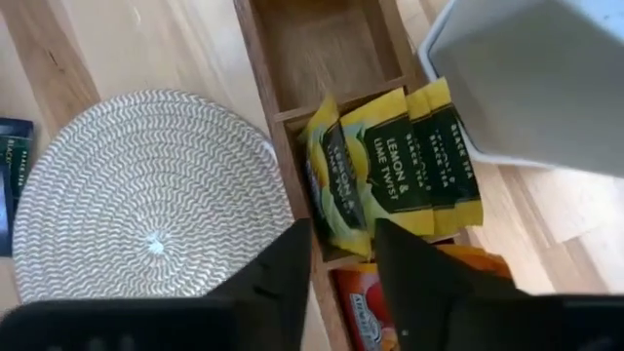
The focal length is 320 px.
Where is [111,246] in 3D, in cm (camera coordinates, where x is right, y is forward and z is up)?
(-13.5, 20.5, -4.6)

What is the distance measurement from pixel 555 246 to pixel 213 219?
0.206 metres

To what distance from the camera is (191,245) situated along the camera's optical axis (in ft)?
0.657

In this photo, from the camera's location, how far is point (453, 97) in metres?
0.152

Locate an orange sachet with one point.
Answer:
(375, 296)

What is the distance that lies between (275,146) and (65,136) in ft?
0.526

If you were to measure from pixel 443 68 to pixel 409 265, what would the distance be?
110 mm

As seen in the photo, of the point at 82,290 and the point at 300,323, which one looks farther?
the point at 82,290

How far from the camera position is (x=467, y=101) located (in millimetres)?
143

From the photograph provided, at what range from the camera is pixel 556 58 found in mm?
81

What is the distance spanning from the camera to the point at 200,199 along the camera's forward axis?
20.1 centimetres

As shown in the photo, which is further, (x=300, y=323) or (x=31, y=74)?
(x=31, y=74)

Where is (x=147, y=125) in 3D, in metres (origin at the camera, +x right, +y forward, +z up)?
(-0.113, 0.208, 0.034)

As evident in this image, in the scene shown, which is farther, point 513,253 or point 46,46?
point 46,46

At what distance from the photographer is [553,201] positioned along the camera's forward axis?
18.5 cm

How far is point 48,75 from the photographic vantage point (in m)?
0.223

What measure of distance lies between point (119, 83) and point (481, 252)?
0.786 feet

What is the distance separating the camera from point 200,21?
21.2 cm
